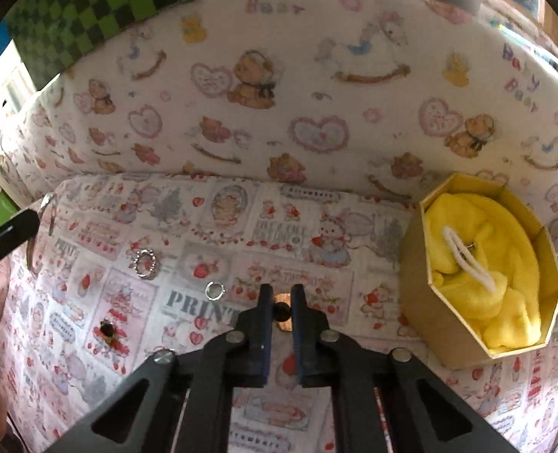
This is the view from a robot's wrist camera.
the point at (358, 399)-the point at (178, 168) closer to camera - The point at (358, 399).
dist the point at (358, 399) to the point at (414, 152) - 13.1 cm.
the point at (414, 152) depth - 11.9 cm.
